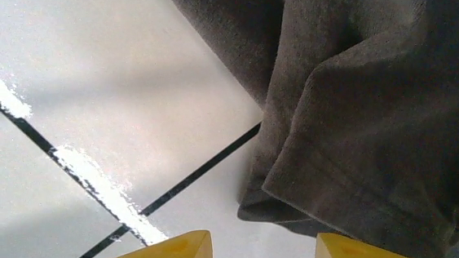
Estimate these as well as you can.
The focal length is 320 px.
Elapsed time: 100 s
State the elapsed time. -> The elapsed time is 100 s.
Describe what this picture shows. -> A dark, crumpled cloth lies on a pale tiled floor with dark grout lines and a bright glare, and two yellow gripper tips show at the bottom edge.
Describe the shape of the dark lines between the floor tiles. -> Straight, narrow strips
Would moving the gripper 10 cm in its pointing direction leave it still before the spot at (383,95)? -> no
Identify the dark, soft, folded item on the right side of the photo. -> It is a piece of dark fabric, possibly a garment.
